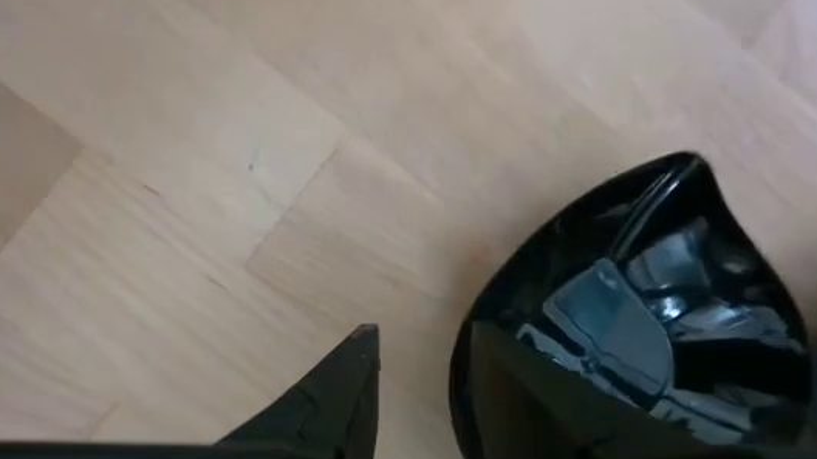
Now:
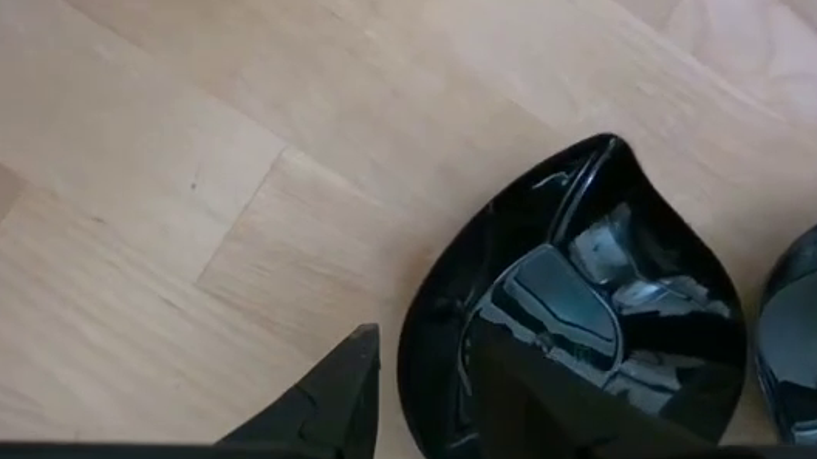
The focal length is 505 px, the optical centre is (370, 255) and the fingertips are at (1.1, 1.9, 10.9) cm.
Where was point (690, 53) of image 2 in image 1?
[777, 74]
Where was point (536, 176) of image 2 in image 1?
[611, 188]
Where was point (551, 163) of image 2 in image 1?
[629, 176]
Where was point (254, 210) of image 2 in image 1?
[310, 196]
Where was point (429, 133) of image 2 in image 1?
[496, 131]
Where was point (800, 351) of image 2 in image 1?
out of view
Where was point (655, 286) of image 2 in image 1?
[723, 314]
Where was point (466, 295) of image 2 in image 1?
[525, 305]
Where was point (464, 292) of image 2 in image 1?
[525, 302]
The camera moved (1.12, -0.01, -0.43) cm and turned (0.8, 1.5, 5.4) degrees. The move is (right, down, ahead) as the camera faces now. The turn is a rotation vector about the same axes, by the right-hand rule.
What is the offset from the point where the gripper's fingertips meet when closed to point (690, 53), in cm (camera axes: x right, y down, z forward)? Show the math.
Same point in image 1: (777, 74)
Lens distortion: small
Corrected for the turn = (777, 74) rotated by (-0.8, -1.5, -5.4) degrees = (736, 50)
Parallax in x = 736 - 690 = 46 px
Pixels from centre = 736 - 370 = 366 px
Depth = (focal length * move right - pixels from centre * move ahead) / parallax = (505 * 1.12 - 366 * (-0.43)) / 46 = (565.6 - (-157.38)) / 46 = 722.98 / 46 = 15.7 cm
Right of the camera: about 10.1 cm
Down from the camera: about -6.4 cm
From the fingertips = (right, down, depth) - fingertips = (10.1, -6.4, 15.7) - (1.1, 1.9, 10.9) = (9.0, -8.3, 4.8) cm
Is that point where the fingertips would close? no
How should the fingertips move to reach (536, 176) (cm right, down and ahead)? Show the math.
Same point in image 1: (611, 188)
Lens distortion: small
Corrected for the turn = (611, 188) rotated by (-0.8, -1.5, -5.4) degrees = (588, 174)
Parallax in x = 588 - 536 = 52 px
Pixels from centre = 588 - 370 = 218 px
Depth = (focal length * move right - pixels from centre * move ahead) / parallax = (505 * 1.12 - 218 * (-0.43)) / 52 = (565.6 - (-93.74)) / 52 = 659.34 / 52 = 12.7 cm
Right of the camera = (x - centre x) * depth / focal length = (536 - 370) * 12.7 / 505 = 4.2 cm
Down from the camera = (y - centre y) * depth / focal length = (176 - 255) * 12.7 / 505 = -2.0 cm
From the fingertips = (right, down, depth) - fingertips = (4.2, -2.0, 12.7) - (1.1, 1.9, 10.9) = (3.1, -3.9, 1.8) cm
Is that point where the fingertips would close? no
